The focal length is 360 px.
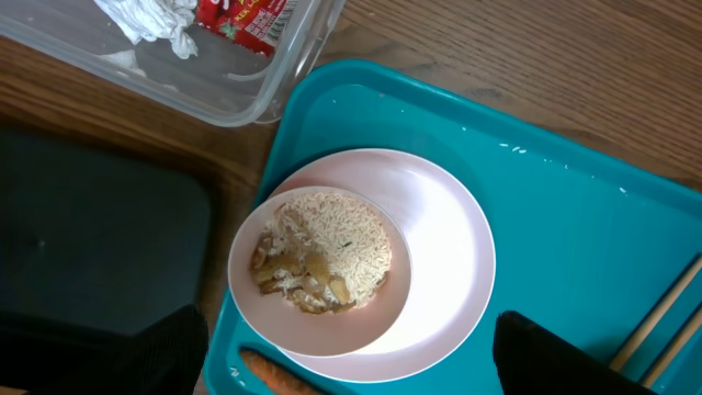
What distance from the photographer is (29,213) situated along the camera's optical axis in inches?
10.38

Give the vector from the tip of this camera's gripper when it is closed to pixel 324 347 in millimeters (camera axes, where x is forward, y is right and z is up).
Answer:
(154, -19, -70)

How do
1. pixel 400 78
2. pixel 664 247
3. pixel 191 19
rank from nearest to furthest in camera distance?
pixel 191 19 → pixel 400 78 → pixel 664 247

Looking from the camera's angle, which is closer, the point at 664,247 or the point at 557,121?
the point at 557,121

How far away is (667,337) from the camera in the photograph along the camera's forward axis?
310 millimetres

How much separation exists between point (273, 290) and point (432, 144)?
0.161 m

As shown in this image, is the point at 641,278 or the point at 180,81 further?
the point at 641,278

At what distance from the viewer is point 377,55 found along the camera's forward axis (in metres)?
0.252

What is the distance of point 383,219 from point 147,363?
0.198 meters

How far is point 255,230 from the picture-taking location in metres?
0.246

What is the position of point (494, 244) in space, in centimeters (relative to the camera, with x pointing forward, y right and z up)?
(28.5, 11.4, -3.6)

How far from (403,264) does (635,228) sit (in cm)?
19.8

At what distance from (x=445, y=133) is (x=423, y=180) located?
0.128ft

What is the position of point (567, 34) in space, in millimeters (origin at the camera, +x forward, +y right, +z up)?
(253, 155, 118)

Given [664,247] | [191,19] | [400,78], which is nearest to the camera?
[191,19]

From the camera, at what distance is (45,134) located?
257 millimetres

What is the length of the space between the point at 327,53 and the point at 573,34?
17.7 cm

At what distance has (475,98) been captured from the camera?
0.857 ft

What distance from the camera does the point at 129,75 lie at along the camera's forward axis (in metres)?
0.156

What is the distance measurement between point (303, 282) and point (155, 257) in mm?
119

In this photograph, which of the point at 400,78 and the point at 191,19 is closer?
the point at 191,19

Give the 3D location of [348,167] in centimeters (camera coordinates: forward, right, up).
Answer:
(25.5, -0.3, 2.3)

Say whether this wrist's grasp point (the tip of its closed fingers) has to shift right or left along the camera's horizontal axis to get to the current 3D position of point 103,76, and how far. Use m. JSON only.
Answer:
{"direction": "left", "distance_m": 0.105}

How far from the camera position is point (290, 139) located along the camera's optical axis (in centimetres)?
25.4

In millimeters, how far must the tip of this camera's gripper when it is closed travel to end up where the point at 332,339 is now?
172

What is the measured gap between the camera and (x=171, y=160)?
264mm

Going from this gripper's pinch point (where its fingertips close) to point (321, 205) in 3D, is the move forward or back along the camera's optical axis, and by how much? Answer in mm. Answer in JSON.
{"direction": "forward", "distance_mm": 161}
